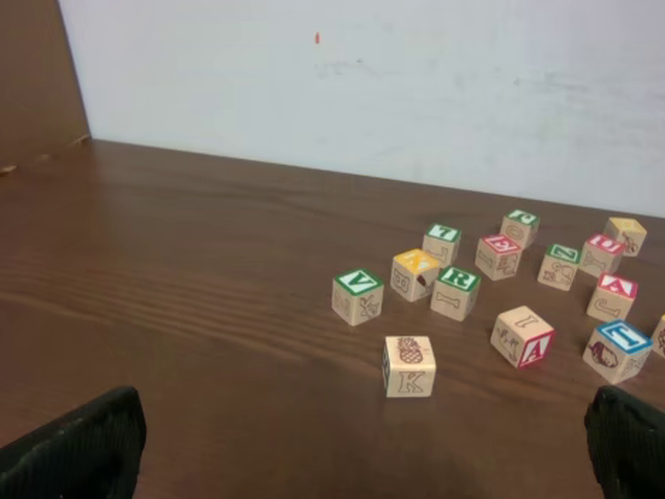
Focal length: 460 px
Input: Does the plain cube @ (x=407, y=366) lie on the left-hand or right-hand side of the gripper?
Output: right
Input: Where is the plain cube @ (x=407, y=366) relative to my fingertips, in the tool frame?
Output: right: 3.0 cm, down: 12.3 cm, forward: 16.1 cm
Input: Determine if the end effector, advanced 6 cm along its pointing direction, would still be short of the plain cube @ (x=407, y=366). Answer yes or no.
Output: yes
